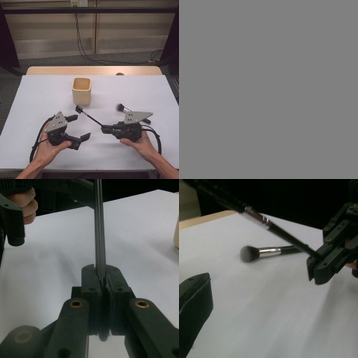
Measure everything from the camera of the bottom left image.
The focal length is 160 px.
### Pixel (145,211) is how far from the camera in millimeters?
417 mm

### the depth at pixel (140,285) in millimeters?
220 mm

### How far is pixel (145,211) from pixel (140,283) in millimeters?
267 mm

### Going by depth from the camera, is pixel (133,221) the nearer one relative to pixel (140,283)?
no

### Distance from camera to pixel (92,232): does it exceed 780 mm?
no

